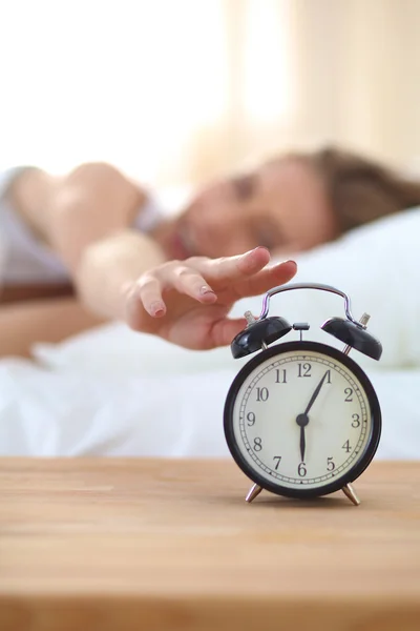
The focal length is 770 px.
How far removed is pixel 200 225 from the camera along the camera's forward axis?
1.81m

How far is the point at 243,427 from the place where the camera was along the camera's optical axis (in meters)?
0.70

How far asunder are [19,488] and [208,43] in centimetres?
304

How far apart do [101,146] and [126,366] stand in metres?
2.18

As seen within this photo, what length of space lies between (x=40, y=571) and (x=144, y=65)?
3161 mm

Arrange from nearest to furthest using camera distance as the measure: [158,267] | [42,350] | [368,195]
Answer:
[158,267] → [42,350] → [368,195]

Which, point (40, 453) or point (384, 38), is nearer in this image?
point (40, 453)

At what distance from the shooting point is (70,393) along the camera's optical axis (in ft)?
3.72

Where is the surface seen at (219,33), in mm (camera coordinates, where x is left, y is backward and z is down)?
(-45, -3438, -1261)

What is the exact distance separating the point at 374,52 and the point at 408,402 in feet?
9.31

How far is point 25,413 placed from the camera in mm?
1064

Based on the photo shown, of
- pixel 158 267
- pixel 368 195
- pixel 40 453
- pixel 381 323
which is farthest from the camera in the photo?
pixel 368 195

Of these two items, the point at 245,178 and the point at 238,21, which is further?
the point at 238,21

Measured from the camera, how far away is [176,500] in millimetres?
699

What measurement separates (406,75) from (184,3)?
1.05 metres

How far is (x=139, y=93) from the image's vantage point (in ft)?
11.2

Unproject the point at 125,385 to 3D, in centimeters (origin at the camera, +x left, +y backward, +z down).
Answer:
(13, -118, 11)

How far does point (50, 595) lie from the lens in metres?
0.48

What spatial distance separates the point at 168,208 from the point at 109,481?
143 centimetres

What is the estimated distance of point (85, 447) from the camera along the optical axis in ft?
3.30

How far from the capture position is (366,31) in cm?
347

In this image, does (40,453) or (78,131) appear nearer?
(40,453)

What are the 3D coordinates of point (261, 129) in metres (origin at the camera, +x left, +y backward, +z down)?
(-0.24, -3.50, -0.84)
